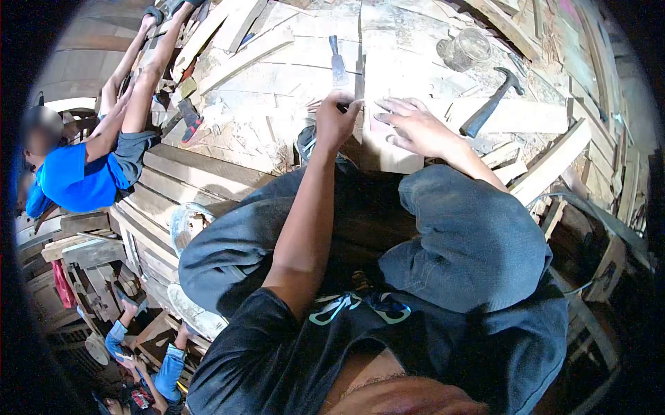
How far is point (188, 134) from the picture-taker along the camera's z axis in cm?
63.9

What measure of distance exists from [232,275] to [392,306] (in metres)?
0.24

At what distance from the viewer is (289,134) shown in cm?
61.9

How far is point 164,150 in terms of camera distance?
63.6 centimetres

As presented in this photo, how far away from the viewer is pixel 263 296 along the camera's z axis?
250mm

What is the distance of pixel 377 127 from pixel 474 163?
211mm

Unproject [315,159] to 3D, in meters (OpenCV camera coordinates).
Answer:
(-0.042, -0.076, 0.356)

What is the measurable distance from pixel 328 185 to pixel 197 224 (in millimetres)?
388

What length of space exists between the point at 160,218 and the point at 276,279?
2.655 feet

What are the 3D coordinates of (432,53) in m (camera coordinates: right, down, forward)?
(0.281, -0.456, 0.478)

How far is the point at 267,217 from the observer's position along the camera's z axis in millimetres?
363

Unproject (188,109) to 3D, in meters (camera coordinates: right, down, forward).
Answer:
(-0.579, -0.359, 0.596)

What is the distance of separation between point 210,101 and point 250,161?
29.3 centimetres

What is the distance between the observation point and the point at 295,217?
0.34m

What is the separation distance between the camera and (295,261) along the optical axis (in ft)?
1.04

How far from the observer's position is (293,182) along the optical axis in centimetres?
42.1

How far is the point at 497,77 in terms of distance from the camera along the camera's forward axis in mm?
457

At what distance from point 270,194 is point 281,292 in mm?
219
